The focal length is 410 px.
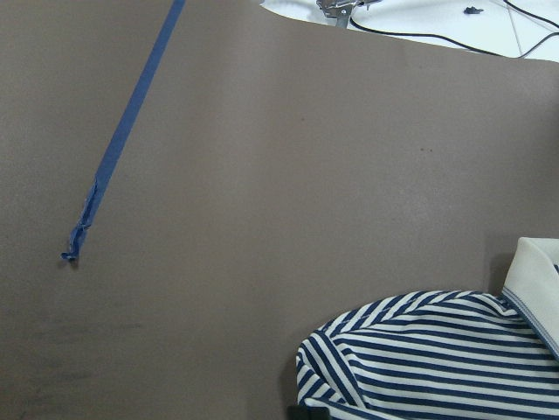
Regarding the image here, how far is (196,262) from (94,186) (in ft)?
0.27

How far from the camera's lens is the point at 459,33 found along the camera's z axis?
1.825 ft

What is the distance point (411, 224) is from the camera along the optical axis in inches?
10.52

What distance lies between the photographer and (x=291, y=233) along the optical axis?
254 mm

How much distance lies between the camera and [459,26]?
56.4 centimetres

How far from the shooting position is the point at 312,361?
0.21 metres

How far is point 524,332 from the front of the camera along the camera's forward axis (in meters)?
0.23

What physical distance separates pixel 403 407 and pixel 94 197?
0.21 meters

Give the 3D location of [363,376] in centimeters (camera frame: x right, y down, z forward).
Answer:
(4.3, 8.4, 20.8)

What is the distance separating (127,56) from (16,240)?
0.537ft

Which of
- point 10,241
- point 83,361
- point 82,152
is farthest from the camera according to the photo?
point 82,152

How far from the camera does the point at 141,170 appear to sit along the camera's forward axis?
10.44 inches

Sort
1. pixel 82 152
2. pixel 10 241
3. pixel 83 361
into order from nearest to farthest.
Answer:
pixel 83 361
pixel 10 241
pixel 82 152

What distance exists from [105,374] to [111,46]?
245 millimetres

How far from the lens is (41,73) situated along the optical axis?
0.976 ft

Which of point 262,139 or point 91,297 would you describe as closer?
point 91,297

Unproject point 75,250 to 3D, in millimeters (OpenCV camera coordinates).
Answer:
(-117, 22, 233)

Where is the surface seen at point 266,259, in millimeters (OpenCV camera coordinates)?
(-8, 28, 244)

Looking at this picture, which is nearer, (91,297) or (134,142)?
(91,297)

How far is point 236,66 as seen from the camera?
0.32m

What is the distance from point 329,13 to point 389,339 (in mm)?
440

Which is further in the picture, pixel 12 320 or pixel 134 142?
pixel 134 142

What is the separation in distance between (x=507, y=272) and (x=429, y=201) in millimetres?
66
